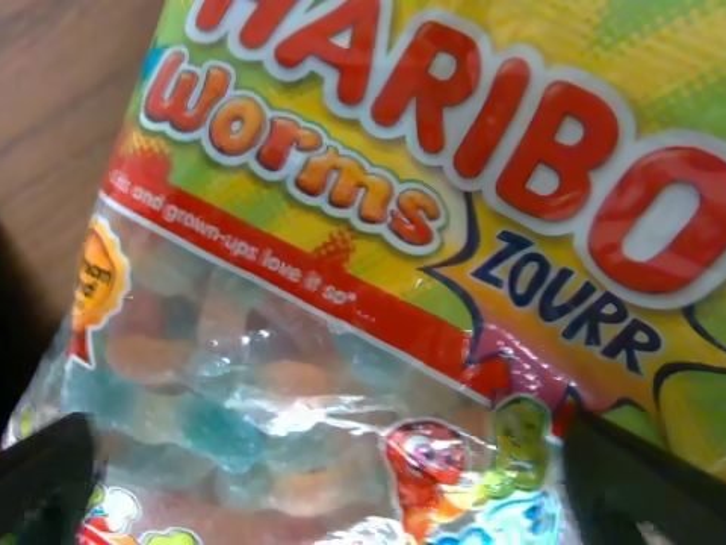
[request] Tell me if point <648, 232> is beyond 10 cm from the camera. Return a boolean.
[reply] False
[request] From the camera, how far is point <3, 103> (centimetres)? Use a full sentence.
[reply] Point <3, 103> appears at a camera distance of 12.5 cm.
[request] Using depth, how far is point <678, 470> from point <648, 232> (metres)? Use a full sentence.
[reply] Measured in 3D, the distance from point <678, 470> to point <648, 232> is 0.037 m.
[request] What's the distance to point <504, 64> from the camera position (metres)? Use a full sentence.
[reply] The z-distance from the camera to point <504, 64> is 0.085 m.
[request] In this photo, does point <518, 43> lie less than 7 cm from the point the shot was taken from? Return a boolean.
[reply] False
